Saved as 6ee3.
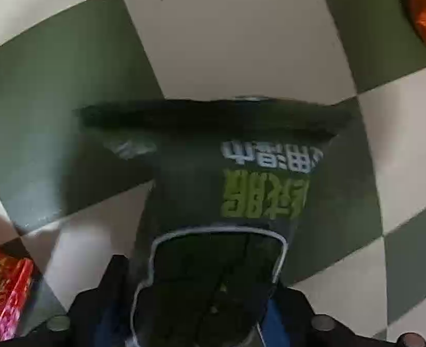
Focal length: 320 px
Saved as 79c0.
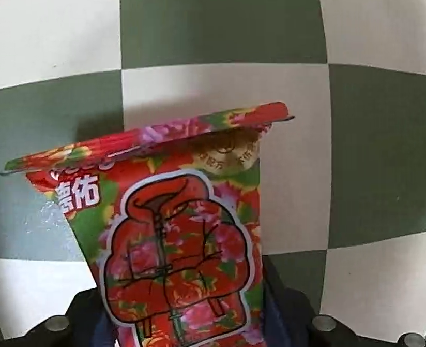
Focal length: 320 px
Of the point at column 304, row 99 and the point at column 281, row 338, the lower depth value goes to the point at column 281, row 338.
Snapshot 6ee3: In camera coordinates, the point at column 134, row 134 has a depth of eight centimetres.
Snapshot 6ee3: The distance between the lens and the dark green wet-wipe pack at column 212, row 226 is eight centimetres.
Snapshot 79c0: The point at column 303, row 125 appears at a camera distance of eleven centimetres.
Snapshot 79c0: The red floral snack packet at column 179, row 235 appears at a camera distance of nine centimetres.
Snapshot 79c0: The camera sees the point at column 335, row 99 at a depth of eleven centimetres.
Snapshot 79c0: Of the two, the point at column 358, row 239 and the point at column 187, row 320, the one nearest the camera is the point at column 187, row 320.
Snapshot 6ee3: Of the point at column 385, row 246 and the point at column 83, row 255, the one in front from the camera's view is the point at column 83, row 255.
